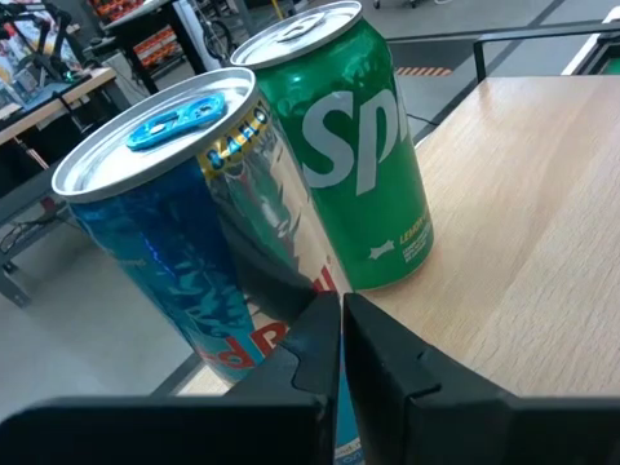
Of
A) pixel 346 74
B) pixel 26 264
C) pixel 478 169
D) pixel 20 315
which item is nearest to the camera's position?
pixel 346 74

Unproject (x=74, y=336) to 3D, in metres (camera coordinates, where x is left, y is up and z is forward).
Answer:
(1.116, -0.491, 1.938)

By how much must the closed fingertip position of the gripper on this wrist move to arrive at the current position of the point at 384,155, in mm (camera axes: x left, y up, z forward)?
(-21, 50, 55)

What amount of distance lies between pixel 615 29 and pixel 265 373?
71.9 cm

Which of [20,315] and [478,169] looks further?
[20,315]

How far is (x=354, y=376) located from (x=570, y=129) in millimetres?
239

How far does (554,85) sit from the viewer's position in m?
0.295

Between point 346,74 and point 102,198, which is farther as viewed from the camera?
point 346,74

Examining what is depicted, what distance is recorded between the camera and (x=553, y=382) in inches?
5.96

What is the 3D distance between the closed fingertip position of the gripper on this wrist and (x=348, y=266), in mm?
88

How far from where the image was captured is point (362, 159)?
161mm

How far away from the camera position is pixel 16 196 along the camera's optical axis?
7.366ft

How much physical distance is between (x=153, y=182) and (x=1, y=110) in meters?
2.748

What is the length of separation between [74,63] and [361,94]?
3123 mm

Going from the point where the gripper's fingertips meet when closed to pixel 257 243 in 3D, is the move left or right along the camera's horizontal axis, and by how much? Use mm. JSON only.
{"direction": "left", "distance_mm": 20}

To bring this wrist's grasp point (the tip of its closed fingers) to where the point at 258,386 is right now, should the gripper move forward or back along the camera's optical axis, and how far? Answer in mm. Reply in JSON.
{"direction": "back", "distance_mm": 50}

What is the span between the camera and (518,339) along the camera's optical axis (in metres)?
0.168

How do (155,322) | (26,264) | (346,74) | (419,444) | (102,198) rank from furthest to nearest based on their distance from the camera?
(26,264)
(155,322)
(346,74)
(102,198)
(419,444)

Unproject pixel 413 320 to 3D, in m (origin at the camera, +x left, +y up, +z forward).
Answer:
(-0.047, -0.040, 0.192)

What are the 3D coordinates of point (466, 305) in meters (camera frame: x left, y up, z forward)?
(-0.070, -0.033, 0.188)

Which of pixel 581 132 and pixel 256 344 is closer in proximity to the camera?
pixel 256 344

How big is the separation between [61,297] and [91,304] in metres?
0.282

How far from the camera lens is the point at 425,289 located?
7.99 inches

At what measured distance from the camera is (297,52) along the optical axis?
5.63 inches

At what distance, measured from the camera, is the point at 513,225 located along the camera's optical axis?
0.701 feet

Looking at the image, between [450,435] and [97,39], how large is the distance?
345.4 centimetres

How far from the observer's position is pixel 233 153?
86 millimetres
